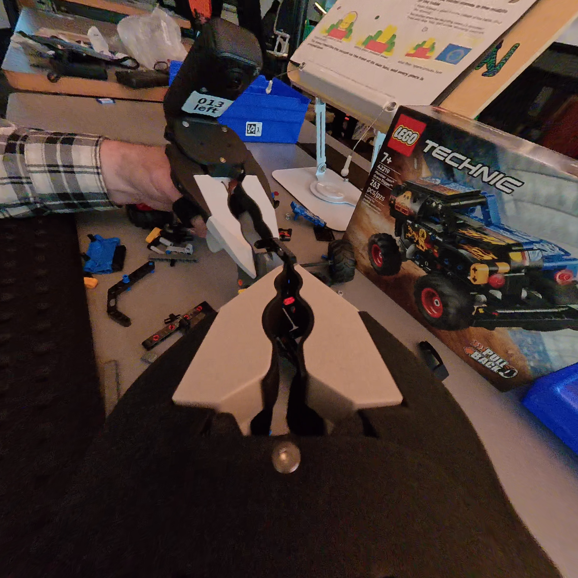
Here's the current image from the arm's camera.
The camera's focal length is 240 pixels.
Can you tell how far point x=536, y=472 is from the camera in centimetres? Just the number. 21.7
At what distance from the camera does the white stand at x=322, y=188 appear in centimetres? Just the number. 48.8
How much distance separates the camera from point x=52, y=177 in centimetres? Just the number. 24.9
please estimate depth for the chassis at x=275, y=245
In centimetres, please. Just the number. 19.9
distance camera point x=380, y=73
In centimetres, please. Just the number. 33.2
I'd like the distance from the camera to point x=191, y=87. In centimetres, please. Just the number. 19.2
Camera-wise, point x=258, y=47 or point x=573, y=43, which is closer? point x=258, y=47
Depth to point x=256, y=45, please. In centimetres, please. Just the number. 18.0
